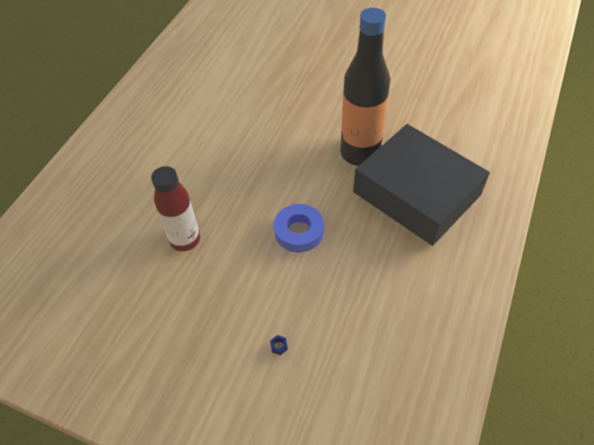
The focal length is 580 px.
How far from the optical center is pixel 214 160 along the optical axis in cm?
85.3

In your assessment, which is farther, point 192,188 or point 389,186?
point 192,188

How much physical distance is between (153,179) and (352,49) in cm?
48.9

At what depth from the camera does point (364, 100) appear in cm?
73.6

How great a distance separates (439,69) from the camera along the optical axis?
0.958m

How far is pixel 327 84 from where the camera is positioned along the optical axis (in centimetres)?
94.4

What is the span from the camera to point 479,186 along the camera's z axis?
0.765 meters

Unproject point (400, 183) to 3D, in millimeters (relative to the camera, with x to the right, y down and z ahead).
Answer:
(135, -51, 753)

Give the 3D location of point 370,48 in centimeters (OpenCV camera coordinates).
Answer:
(8.8, -20.8, 68.8)

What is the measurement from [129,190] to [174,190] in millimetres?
179

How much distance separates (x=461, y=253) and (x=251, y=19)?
59.0 cm

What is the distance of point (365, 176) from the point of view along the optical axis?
30.09 inches

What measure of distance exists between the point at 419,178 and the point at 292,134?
22.1cm

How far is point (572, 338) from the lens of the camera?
133.3cm

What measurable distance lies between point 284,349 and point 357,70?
0.352 metres

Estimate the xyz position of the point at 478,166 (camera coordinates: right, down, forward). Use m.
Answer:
(0.240, -0.074, 0.766)

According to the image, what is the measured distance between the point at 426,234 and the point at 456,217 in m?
0.052

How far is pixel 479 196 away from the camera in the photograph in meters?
0.796

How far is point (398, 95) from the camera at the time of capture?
92.3cm
